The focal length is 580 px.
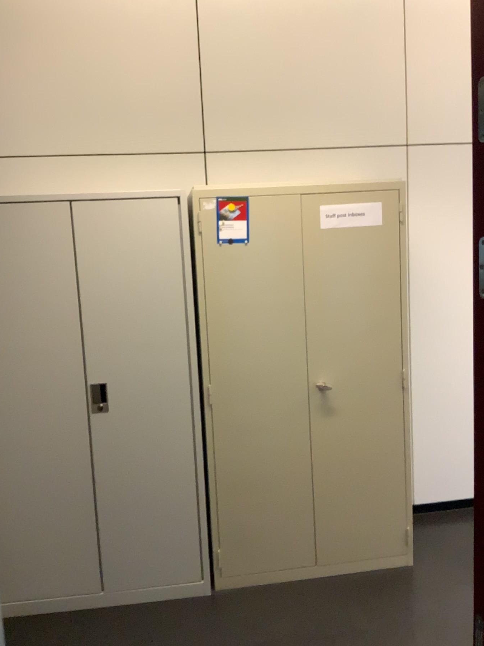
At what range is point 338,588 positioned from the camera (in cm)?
276

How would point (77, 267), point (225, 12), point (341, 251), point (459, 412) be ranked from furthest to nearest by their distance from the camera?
point (459, 412)
point (225, 12)
point (341, 251)
point (77, 267)

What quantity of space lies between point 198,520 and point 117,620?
1.79ft

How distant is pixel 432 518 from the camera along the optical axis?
3.43 m

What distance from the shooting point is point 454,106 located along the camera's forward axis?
10.4ft

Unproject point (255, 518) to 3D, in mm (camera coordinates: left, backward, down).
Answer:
(-63, -2780, 933)

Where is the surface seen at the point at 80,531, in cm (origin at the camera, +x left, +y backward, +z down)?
(74, -265, 95)

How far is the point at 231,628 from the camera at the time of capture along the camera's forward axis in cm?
251

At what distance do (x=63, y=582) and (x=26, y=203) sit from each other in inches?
67.6

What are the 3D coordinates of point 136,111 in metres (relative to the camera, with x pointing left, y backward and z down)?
(0.54, -2.95, -1.09)

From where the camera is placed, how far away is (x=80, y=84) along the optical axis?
290cm

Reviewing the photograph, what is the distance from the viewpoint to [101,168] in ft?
9.71

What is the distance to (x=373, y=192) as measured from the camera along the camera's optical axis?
2669 millimetres

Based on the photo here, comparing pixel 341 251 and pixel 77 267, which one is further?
pixel 341 251

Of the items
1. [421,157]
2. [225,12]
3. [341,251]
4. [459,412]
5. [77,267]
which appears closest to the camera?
[77,267]

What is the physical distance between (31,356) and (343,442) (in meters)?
1.50

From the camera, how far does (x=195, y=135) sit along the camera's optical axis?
302cm

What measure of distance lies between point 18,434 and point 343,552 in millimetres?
1652

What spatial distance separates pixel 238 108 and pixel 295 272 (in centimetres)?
101

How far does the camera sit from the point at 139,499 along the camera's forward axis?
2.66m

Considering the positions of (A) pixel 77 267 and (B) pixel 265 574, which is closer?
(A) pixel 77 267

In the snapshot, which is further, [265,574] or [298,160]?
[298,160]

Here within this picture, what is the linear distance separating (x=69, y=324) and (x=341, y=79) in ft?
6.34
